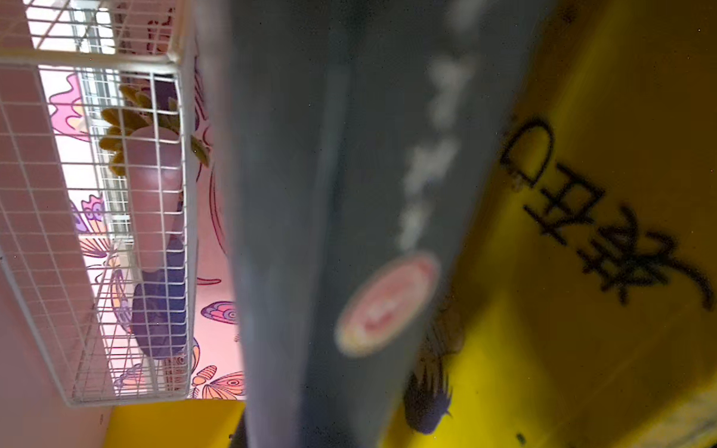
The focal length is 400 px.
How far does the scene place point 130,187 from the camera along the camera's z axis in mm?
162

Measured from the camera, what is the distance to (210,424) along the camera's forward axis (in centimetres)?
43.9

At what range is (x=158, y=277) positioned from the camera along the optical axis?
0.674 feet

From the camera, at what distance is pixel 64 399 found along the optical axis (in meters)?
0.266

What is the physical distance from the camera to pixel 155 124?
14.1 centimetres

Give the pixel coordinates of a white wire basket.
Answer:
[47, 197]

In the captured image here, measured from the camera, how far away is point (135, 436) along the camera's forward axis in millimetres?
408

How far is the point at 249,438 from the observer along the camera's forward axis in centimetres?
6.4

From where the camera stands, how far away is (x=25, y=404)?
8.82 inches

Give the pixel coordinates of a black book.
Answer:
[355,73]

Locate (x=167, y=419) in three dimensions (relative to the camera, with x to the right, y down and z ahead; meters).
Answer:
(-0.206, 0.193, 0.428)
